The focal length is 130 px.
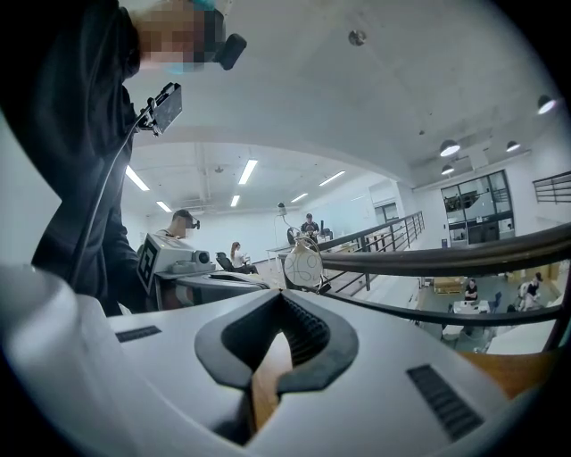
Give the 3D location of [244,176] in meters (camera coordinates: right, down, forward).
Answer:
(-1.010, -1.294, 3.315)

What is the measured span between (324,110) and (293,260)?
7.923ft

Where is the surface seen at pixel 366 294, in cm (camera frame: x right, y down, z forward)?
(125.7, 102.8, 171.8)

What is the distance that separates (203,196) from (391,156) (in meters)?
6.77

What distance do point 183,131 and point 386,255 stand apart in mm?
1674

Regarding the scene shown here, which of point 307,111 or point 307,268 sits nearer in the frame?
point 307,268

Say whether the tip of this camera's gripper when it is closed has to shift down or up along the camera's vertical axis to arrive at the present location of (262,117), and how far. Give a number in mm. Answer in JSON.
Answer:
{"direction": "up", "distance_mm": 1242}

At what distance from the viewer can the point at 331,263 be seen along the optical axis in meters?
0.67

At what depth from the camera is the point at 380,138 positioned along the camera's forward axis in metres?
2.59

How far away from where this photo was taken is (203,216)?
226.38 inches

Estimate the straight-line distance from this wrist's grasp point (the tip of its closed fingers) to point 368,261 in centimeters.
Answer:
52.7

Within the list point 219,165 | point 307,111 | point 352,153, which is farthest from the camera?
point 219,165

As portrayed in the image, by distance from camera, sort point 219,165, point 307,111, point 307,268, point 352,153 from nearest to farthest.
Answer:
point 307,268
point 307,111
point 352,153
point 219,165

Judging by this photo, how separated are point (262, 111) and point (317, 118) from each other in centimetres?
86.2

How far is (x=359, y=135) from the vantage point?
211.6 cm

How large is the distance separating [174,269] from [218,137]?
57.19 inches

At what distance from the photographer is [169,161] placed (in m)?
2.58

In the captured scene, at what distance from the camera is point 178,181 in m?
3.69

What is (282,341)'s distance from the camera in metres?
0.47

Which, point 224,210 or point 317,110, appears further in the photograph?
point 224,210

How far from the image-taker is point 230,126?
105.5 cm

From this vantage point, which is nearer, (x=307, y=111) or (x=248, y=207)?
(x=307, y=111)

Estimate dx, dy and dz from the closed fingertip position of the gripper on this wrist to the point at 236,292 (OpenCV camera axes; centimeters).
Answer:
(-3.8, 1.2, 1.5)

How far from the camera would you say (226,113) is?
3.431ft

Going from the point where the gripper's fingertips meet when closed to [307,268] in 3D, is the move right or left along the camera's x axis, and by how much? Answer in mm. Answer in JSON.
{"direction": "right", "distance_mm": 90}

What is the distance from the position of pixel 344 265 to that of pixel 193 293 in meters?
0.62

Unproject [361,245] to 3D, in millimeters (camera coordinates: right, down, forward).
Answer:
(1182, 285, 1843)
